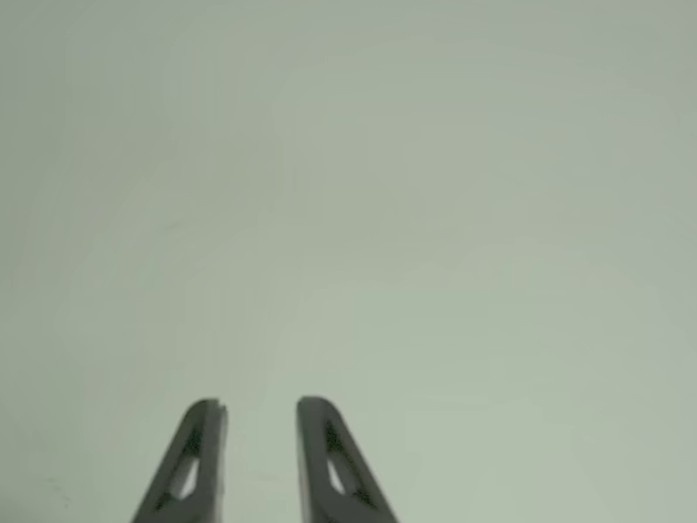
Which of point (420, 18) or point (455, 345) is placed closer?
point (420, 18)

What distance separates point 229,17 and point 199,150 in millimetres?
120

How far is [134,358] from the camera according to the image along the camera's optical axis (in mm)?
678

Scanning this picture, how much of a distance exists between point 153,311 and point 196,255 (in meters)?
0.082

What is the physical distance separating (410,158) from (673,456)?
19.58 inches

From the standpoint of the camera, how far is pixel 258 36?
0.591 metres

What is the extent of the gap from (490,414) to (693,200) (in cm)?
30.0

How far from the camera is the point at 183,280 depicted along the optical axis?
656mm

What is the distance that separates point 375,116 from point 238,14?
0.155m

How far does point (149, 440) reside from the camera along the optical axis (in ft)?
2.348

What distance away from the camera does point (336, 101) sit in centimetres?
61.7

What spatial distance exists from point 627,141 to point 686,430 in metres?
0.362

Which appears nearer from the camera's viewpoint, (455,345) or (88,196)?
(88,196)

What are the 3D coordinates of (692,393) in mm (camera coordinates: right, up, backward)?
(394, -155, -758)

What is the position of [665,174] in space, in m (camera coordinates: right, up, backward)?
(0.304, 0.080, -0.671)

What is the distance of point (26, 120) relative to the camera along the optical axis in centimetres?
58.5

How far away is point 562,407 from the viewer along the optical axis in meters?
0.754

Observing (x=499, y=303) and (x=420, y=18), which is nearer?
(x=420, y=18)

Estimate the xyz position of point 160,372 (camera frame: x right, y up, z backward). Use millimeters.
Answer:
(-215, -126, -687)

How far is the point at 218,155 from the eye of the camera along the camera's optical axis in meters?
0.619

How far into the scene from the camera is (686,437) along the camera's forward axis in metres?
0.777
